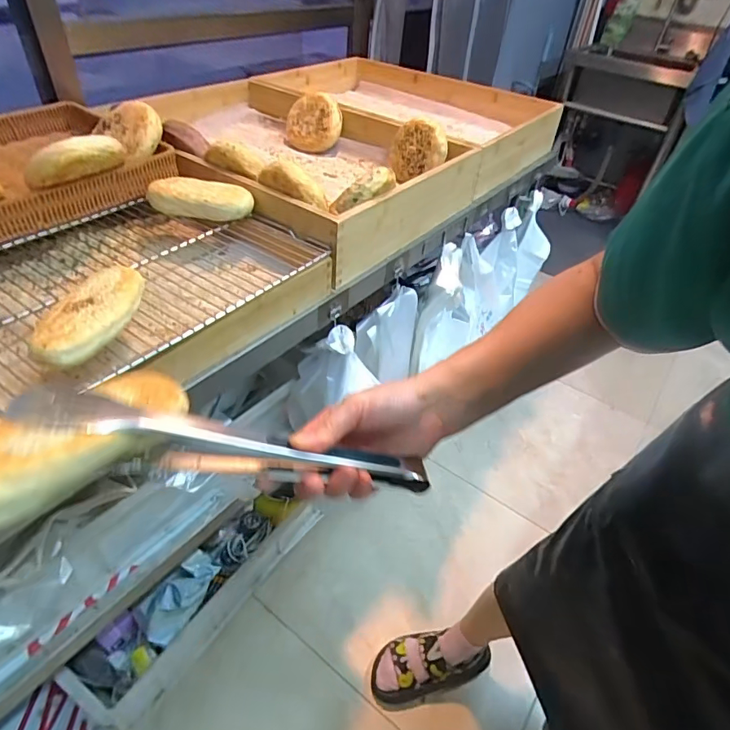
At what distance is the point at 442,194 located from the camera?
1.088 meters

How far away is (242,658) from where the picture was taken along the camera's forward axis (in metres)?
1.003

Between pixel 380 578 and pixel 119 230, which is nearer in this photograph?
pixel 119 230

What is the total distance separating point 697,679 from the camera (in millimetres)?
474

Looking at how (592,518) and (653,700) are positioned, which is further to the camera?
(592,518)

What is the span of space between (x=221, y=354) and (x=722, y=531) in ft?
1.667

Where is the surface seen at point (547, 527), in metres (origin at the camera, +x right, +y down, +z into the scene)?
(0.479, 0.427, 1.268)

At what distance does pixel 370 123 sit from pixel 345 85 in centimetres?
39.4

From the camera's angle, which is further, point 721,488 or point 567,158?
point 567,158

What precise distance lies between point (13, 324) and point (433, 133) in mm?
680

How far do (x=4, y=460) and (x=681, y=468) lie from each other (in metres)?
0.554

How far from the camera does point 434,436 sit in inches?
14.62

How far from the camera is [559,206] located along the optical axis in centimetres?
253.6

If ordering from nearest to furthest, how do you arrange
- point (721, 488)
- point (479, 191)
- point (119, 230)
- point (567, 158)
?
point (721, 488)
point (119, 230)
point (479, 191)
point (567, 158)

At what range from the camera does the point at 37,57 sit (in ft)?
2.715

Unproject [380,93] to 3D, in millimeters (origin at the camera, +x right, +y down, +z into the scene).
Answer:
(44, -746, 1324)

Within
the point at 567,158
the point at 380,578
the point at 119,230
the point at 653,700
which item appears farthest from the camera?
the point at 567,158

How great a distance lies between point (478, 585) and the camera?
1.119m

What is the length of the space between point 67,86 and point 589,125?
2216mm

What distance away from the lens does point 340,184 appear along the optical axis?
0.919 m

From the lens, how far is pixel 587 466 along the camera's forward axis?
141.6 cm

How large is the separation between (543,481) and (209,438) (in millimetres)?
1247

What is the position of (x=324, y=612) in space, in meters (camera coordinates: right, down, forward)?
(-0.092, 0.567, 1.105)
